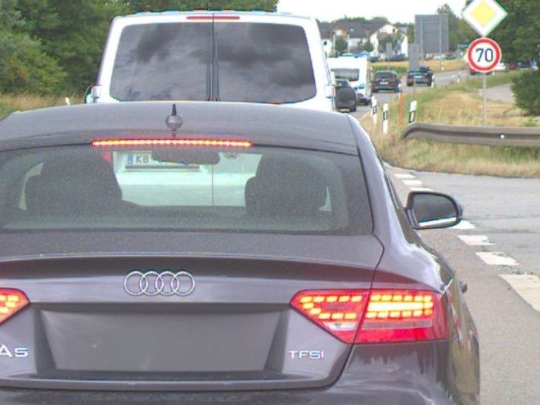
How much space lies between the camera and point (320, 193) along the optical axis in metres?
7.89

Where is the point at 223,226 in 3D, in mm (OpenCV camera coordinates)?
(-124, 63, 7473)

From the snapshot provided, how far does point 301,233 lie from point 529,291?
11663 millimetres

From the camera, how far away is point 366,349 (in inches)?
292

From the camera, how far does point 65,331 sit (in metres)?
7.46

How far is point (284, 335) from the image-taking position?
24.2 ft

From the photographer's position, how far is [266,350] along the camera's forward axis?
7440 mm

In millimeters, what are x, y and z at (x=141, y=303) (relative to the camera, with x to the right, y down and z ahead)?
(-338, 267, 7418)

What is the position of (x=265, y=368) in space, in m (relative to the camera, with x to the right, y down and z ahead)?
(-0.01, 0.44, 7.42)

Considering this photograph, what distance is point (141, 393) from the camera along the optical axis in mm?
7428

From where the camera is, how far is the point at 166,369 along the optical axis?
7.42 m

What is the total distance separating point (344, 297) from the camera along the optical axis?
745cm

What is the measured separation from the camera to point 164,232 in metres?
7.70
